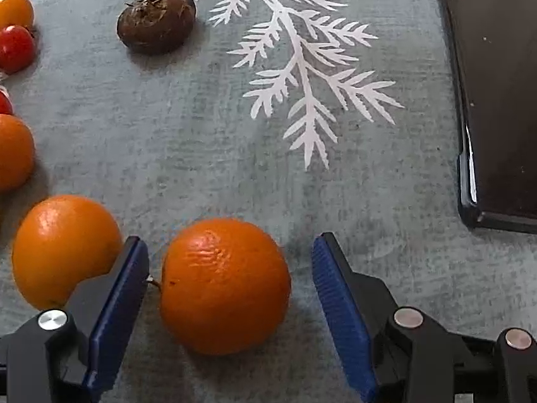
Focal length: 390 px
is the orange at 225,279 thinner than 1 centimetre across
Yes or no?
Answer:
no
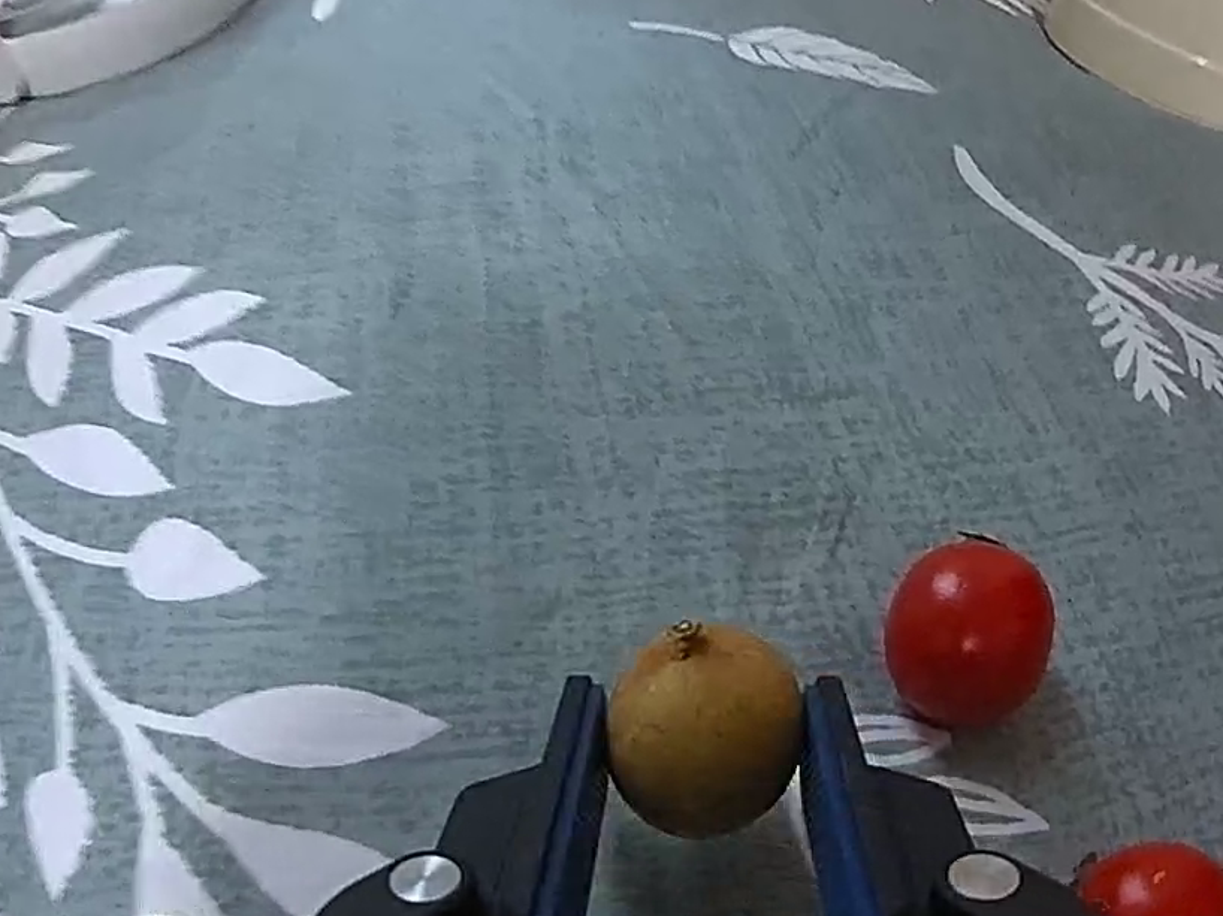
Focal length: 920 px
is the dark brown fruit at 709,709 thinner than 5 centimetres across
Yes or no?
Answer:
yes
